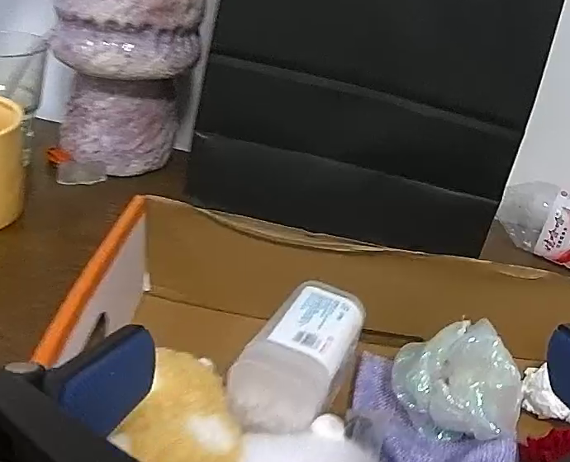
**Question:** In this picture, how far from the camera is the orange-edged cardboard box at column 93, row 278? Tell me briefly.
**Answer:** It's 28.8 cm away.

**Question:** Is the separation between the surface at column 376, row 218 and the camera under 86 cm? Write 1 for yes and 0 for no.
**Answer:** 1

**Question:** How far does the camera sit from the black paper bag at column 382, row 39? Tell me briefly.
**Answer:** The black paper bag at column 382, row 39 sits about 44.0 cm away.

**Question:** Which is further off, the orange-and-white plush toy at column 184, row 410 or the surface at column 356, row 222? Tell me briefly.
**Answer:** the surface at column 356, row 222

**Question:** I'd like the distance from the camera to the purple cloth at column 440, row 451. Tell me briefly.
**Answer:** 28.8 cm.

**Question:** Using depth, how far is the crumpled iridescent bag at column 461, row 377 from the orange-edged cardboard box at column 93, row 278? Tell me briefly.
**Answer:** That's roughly 18.8 cm.

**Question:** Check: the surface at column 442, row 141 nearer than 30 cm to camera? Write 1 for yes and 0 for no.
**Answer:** 0

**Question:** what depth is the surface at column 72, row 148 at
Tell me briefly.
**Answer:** It's 52.5 cm away.

